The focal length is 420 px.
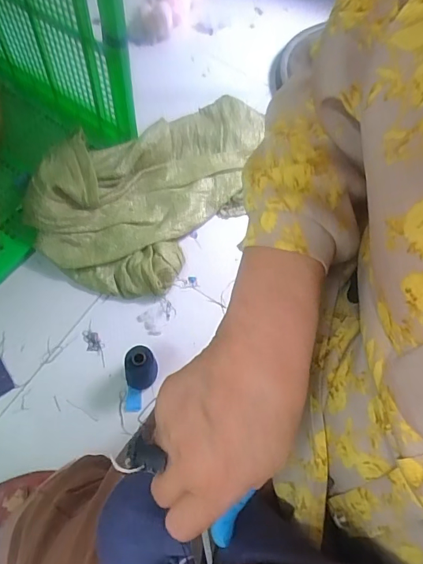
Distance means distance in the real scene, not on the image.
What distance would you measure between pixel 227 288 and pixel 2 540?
2.001 feet

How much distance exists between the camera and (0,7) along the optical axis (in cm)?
90.4

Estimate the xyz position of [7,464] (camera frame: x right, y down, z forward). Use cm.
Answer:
(-36.4, 32.5, 72.9)

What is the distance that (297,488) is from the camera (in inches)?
11.79

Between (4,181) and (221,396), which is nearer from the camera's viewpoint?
(221,396)

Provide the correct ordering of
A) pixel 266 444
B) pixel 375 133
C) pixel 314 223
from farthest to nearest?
1. pixel 314 223
2. pixel 266 444
3. pixel 375 133

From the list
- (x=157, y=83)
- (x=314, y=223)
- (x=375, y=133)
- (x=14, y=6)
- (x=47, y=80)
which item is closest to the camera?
(x=375, y=133)

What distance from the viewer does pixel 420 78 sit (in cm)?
19.1

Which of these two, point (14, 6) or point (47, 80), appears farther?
point (47, 80)

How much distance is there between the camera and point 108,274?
0.866m

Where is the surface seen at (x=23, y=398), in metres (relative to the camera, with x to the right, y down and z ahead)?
(-0.354, 0.219, 0.775)

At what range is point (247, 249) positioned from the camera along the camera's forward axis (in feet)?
0.917

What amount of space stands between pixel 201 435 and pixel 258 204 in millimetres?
149

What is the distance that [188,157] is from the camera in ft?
3.329

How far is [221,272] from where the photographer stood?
0.933m

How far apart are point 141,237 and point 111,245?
6.4 centimetres

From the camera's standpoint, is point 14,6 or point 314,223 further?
point 14,6

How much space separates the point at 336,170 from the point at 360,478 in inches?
7.97

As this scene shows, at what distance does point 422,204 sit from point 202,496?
0.185 metres

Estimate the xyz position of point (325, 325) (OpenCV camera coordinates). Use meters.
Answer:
(0.085, 0.033, 0.320)

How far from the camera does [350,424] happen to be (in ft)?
0.936

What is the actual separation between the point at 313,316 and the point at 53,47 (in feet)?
2.990

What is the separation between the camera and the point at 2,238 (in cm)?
89.3
